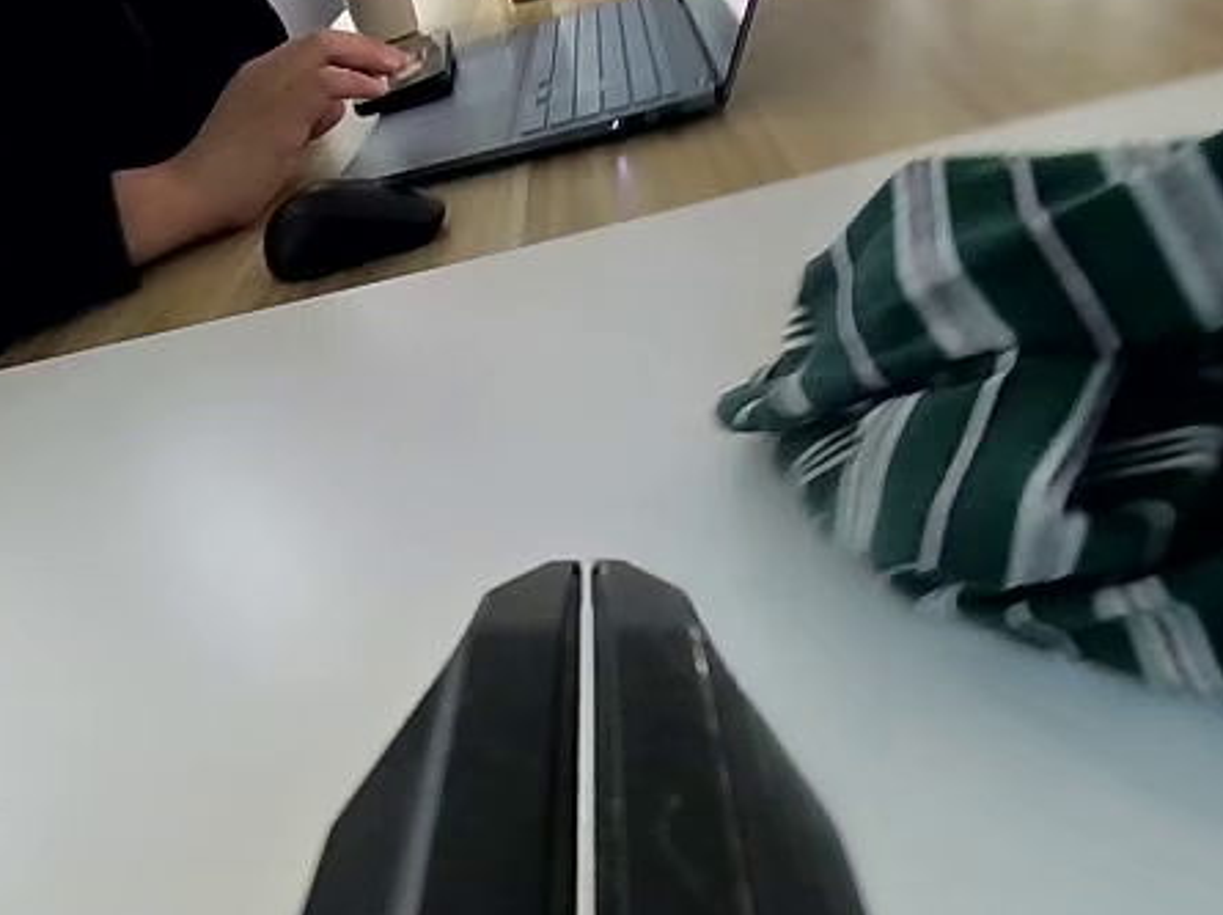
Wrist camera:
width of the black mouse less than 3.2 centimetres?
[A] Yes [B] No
B
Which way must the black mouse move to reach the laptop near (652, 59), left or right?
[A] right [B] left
A
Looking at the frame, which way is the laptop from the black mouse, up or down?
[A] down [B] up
B
